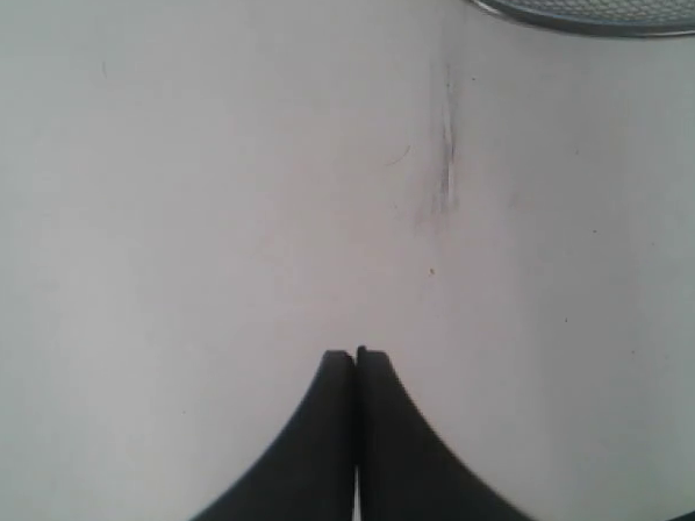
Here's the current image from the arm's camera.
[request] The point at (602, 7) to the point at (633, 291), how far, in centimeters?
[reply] 15.0 centimeters
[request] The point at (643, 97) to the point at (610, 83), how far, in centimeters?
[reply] 2.0 centimeters
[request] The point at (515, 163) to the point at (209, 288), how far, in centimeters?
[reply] 16.7 centimeters
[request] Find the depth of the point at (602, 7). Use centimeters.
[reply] 28.0 centimeters
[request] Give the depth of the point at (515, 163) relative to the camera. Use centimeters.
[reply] 29.4 centimeters
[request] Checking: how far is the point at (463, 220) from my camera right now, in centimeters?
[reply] 29.5 centimeters
